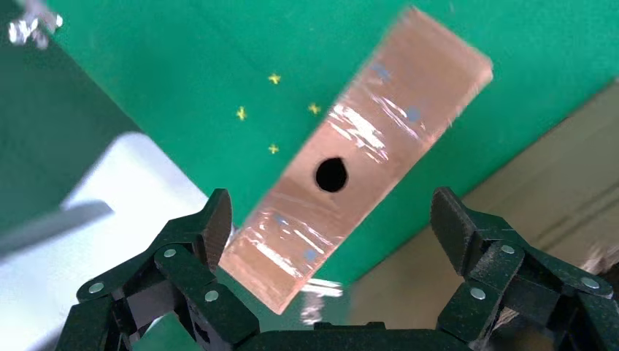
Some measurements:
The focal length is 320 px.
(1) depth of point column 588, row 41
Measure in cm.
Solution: Roughly 32.7 cm.
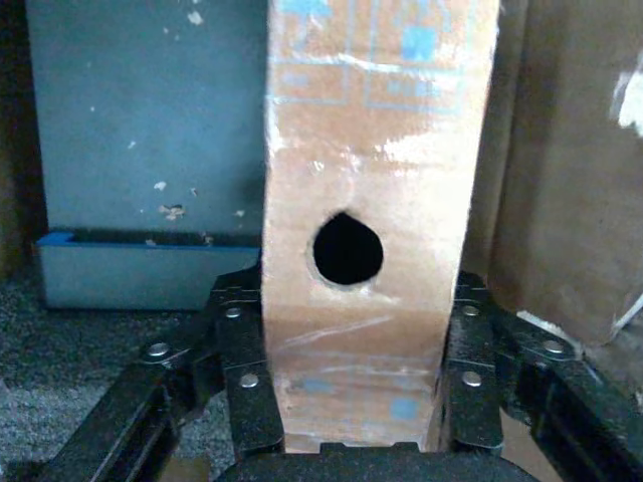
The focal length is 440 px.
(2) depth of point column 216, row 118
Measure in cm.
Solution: Roughly 24.2 cm.
